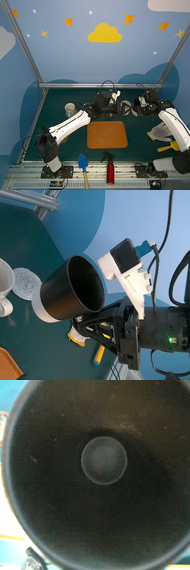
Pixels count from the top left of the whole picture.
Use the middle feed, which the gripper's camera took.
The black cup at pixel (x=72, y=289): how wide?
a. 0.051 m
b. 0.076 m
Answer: b
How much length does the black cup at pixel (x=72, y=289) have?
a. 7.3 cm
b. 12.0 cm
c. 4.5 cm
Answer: b
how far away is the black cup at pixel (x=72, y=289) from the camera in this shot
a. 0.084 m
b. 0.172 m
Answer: b
